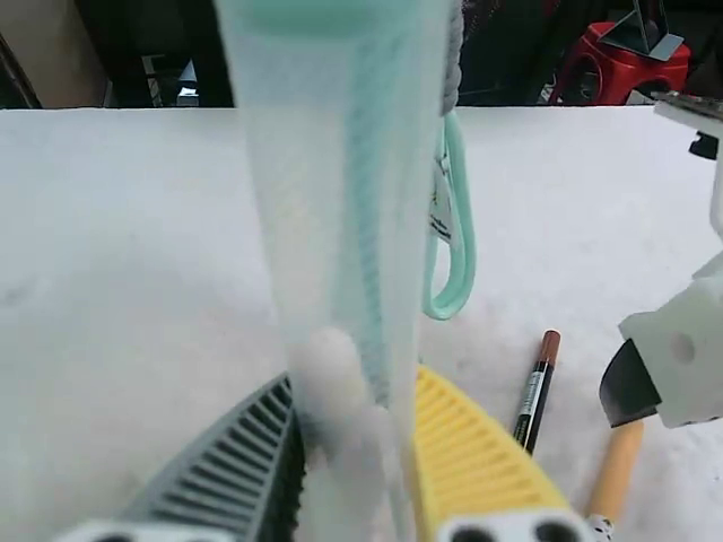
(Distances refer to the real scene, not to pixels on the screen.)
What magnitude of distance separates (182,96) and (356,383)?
0.67 metres

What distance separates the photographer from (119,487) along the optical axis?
21.9 cm

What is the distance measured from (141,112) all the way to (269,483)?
42.4cm

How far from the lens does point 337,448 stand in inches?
4.22

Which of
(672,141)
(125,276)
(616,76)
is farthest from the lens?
(616,76)

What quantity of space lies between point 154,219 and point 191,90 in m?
0.41

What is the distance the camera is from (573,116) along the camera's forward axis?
0.49 meters

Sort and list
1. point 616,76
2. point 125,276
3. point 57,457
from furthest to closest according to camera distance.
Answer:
point 616,76, point 125,276, point 57,457

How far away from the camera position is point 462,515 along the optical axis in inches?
3.25

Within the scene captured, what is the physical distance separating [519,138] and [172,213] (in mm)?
299

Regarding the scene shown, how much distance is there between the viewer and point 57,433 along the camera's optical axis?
234 mm

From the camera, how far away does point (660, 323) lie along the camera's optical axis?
0.17 metres

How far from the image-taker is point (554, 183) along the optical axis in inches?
16.06

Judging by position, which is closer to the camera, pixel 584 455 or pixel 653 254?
pixel 584 455

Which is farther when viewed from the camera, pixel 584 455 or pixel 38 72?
pixel 38 72

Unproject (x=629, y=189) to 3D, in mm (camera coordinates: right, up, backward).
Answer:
(214, 64, -410)

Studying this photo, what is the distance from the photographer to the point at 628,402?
19.6 centimetres

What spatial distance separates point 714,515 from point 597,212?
220 millimetres

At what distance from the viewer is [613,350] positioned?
29.2 cm

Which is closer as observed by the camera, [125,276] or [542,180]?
[125,276]

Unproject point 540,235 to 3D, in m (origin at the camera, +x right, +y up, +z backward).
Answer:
(0.126, 0.024, -0.361)

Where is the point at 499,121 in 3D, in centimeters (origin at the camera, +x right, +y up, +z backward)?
(12.7, 13.6, -47.2)

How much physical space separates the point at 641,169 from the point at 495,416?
28.9 centimetres
